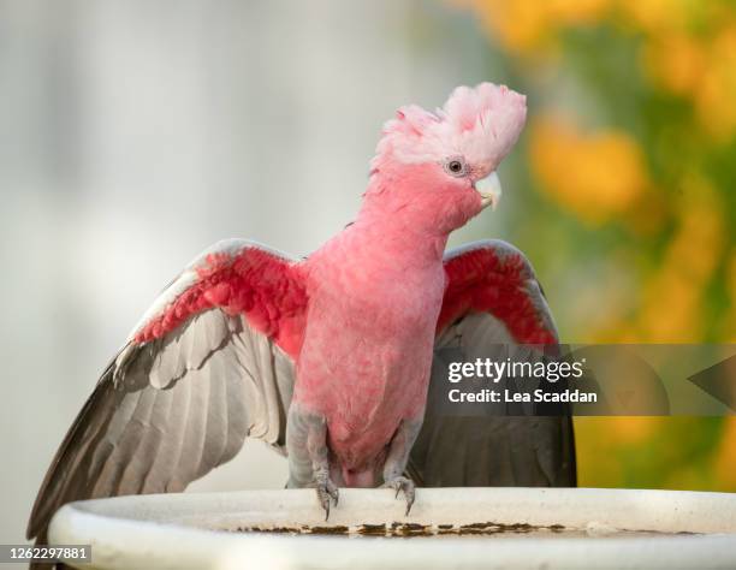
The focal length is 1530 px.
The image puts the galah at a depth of 39 inches.
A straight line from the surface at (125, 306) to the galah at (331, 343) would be 12 inches long.
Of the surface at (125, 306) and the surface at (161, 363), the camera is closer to the surface at (161, 363).
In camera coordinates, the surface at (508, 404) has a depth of 44 inches.
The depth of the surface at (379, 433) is 40 inches.
